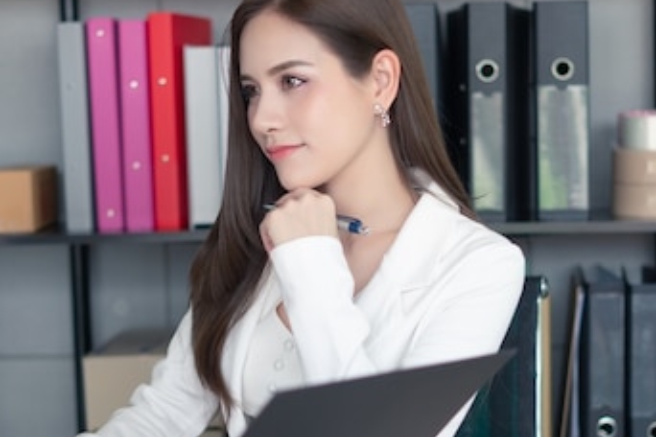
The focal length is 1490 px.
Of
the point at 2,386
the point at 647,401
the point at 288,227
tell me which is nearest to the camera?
the point at 288,227

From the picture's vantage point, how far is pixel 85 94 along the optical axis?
8.47ft

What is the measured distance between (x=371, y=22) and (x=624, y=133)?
39.6 inches

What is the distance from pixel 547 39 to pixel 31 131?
1034mm

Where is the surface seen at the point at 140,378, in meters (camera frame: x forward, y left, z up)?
(2.64, 0.33, -0.28)

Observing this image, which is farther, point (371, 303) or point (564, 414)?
point (564, 414)

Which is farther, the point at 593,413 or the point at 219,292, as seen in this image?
the point at 593,413

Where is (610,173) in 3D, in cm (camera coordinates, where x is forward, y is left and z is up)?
(283, -54, 9)

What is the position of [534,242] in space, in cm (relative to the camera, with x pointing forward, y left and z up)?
(285, -39, -5)

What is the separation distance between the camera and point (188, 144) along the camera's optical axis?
2581mm

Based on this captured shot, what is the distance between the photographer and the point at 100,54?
8.41ft

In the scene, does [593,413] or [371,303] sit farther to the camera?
[593,413]

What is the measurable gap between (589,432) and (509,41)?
0.67 m

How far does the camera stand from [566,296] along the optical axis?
286 centimetres

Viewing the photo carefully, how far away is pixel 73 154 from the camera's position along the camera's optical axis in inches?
102

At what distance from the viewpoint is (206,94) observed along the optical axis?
2.56 m

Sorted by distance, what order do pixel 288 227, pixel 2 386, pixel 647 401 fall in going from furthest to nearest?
1. pixel 2 386
2. pixel 647 401
3. pixel 288 227

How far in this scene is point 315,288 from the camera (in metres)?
1.50

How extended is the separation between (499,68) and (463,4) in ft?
0.51

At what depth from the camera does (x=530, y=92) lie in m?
2.55

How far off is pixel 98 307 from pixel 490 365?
194 cm

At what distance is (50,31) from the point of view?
289 centimetres

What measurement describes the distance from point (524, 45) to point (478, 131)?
185 millimetres
